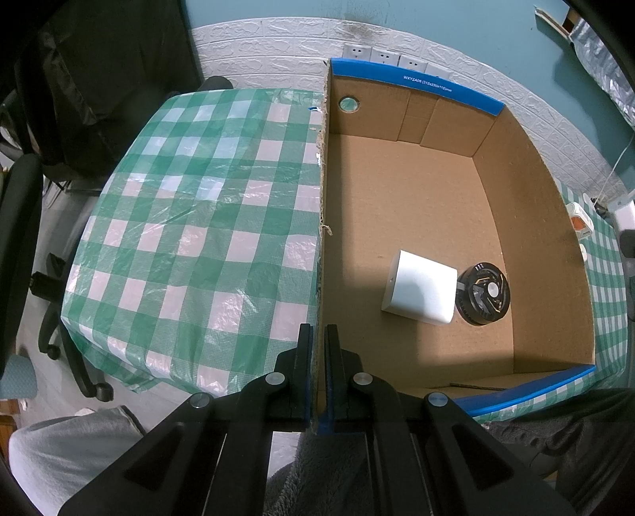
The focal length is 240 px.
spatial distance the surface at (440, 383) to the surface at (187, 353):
23 centimetres.
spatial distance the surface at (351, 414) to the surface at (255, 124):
34 centimetres.
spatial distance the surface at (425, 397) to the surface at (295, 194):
24 centimetres.
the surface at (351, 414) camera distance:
7 centimetres.
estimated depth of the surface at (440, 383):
18 centimetres.
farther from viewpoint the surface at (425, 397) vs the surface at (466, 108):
The surface at (466, 108).
